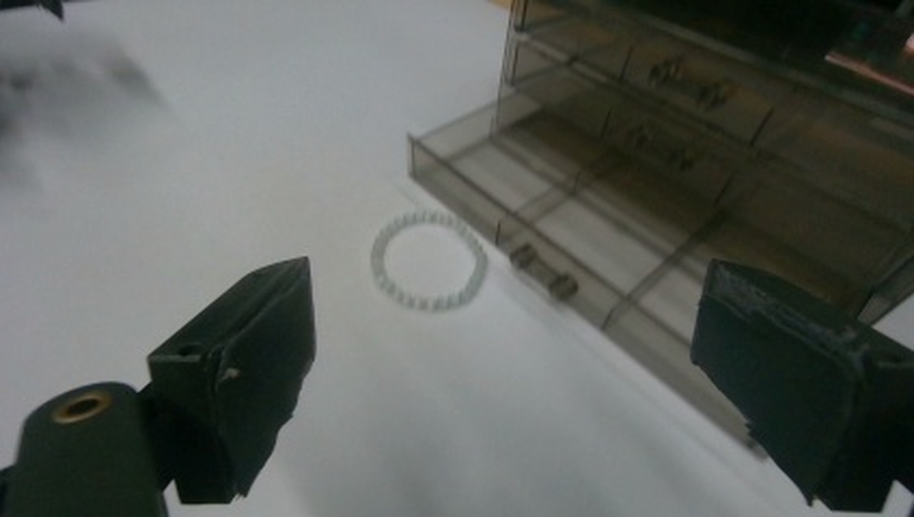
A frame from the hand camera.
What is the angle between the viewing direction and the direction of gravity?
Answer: 42°
